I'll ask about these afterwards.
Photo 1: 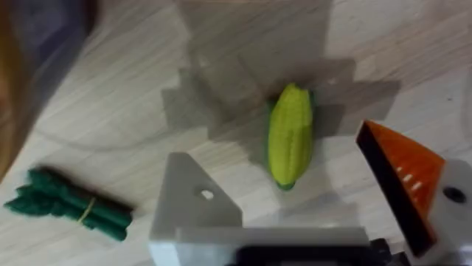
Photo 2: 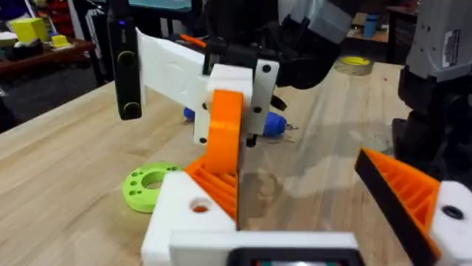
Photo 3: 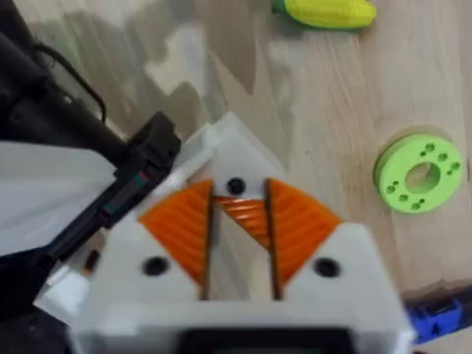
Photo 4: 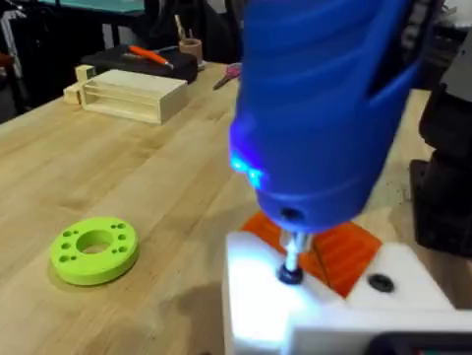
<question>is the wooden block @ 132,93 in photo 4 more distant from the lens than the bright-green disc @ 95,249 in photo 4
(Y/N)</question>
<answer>Y.</answer>
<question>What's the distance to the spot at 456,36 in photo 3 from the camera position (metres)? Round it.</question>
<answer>Approximately 0.34 m.</answer>
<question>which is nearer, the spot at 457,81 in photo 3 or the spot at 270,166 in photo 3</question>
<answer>Looks like the spot at 270,166 in photo 3.</answer>
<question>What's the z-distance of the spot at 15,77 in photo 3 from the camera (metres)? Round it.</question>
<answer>Its depth is about 0.17 m.</answer>
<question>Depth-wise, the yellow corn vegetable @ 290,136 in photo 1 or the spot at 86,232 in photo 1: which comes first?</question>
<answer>That would be the yellow corn vegetable @ 290,136 in photo 1.</answer>
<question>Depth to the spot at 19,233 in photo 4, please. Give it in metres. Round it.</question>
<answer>It's roughly 0.40 m from the lens.</answer>
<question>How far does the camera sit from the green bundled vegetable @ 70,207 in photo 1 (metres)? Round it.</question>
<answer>Around 0.22 m.</answer>
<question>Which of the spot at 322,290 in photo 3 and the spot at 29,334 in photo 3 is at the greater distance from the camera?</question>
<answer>The spot at 29,334 in photo 3 is farther.</answer>
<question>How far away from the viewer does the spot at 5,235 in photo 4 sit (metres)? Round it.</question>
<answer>I'd estimate 0.39 m.</answer>
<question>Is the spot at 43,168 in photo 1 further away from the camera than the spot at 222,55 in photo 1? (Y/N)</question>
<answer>Y.</answer>
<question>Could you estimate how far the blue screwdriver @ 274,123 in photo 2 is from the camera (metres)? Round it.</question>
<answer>Looks like 0.48 m.</answer>
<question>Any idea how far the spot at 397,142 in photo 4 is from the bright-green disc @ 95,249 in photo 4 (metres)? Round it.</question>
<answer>My estimate is 0.53 m.</answer>
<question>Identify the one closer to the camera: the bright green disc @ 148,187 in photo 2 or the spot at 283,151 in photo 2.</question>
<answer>Closer: the bright green disc @ 148,187 in photo 2</answer>
